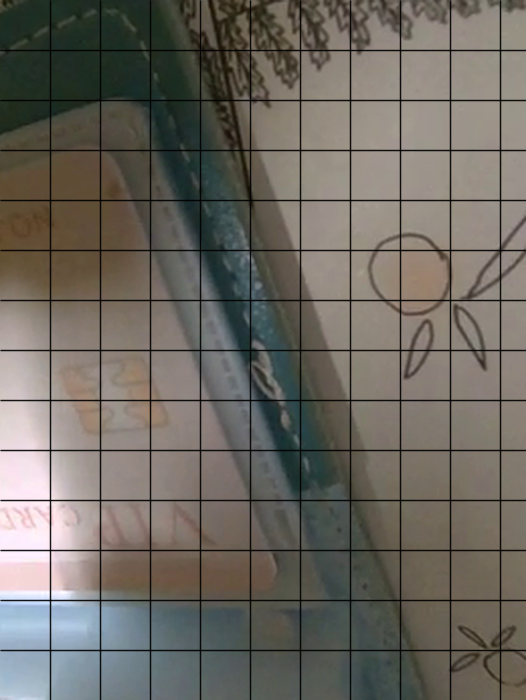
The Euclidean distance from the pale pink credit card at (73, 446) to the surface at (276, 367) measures 1.1 inches.
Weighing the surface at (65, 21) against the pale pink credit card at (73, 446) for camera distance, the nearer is the surface at (65, 21).
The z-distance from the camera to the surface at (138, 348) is 3.3 inches.
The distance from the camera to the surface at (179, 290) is 3.1 inches.
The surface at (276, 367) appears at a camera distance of 3.3 inches.
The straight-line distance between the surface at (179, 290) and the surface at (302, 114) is 0.8 inches.
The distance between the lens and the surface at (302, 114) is 2.9 inches.
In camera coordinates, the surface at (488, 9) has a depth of 2.5 inches.
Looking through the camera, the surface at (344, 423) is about 3.5 inches away.
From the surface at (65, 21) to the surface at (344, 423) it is 2.0 inches.
